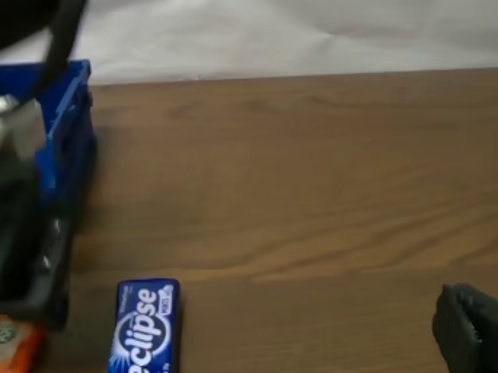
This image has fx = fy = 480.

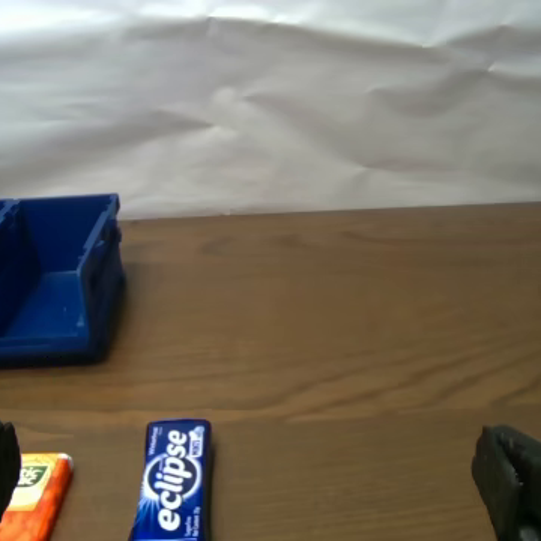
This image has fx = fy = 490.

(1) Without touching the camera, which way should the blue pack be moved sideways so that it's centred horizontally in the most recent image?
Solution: right
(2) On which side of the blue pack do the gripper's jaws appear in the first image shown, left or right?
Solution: right
